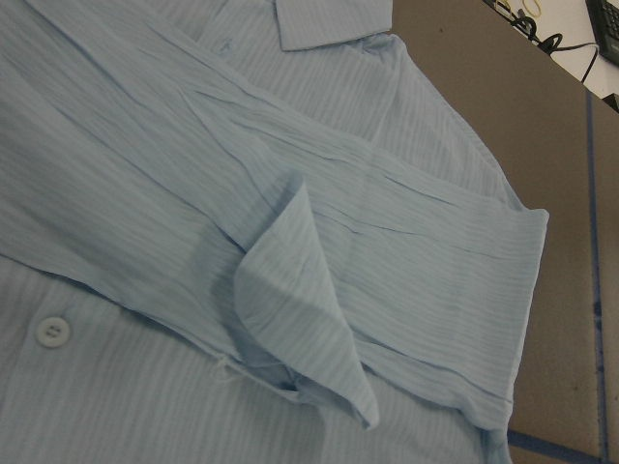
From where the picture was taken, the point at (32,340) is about 186 millimetres away.
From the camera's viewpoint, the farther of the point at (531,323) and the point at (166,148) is the point at (531,323).
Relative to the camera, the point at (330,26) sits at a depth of 324 millimetres.
